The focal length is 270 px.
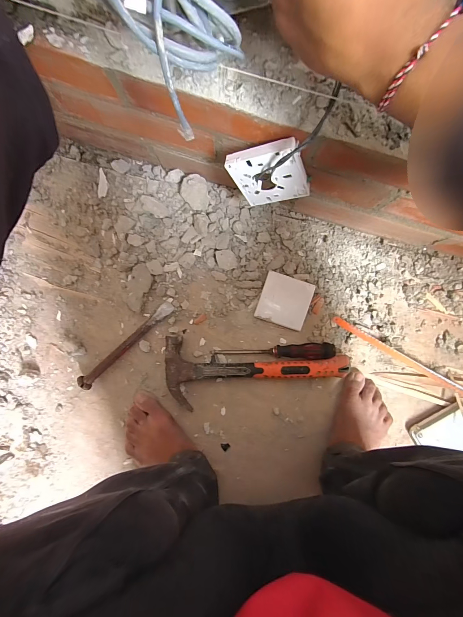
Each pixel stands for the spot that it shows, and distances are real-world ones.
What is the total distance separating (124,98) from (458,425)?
27.04 inches

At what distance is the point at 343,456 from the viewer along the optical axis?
0.397 m

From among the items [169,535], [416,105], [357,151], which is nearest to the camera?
[416,105]

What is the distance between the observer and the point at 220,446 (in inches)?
19.30

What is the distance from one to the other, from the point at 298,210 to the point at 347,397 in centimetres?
33.2

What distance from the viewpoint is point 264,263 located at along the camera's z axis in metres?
0.479

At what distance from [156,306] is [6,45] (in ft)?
1.261

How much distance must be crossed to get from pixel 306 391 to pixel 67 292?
0.459 metres

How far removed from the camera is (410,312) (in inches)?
19.03

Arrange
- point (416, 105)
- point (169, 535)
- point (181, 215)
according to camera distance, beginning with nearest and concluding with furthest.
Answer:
1. point (416, 105)
2. point (169, 535)
3. point (181, 215)

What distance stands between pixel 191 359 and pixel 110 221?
0.922 ft

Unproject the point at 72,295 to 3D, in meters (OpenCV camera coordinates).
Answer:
(-0.282, -0.023, 0.486)

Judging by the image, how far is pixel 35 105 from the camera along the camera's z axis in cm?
14.1

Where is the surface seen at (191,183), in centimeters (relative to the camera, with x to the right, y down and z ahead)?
(-6.5, -20.4, 44.8)

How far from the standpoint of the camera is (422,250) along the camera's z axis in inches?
19.30

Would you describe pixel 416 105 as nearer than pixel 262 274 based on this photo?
Yes

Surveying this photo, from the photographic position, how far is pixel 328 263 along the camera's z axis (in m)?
0.481

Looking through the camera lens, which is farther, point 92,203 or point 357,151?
point 92,203

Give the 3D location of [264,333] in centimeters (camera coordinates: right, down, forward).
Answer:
(5.9, 4.4, 48.6)

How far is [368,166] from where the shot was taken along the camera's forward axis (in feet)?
1.043

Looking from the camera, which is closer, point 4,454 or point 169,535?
point 169,535

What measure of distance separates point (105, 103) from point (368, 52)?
1.097ft

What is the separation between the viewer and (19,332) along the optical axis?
1.612ft
